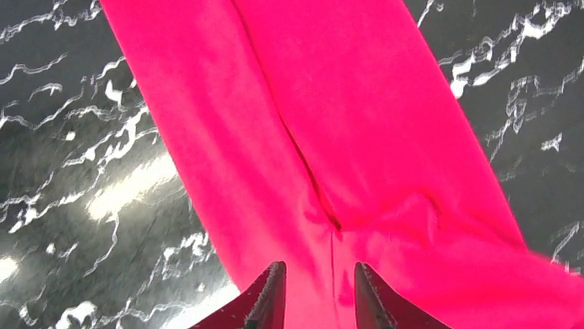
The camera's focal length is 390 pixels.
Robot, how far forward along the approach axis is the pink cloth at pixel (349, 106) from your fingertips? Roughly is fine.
Around 16 centimeters.
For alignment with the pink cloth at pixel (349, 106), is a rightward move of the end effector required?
Yes.
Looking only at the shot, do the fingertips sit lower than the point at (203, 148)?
Yes.
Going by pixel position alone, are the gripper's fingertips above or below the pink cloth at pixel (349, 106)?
Below.
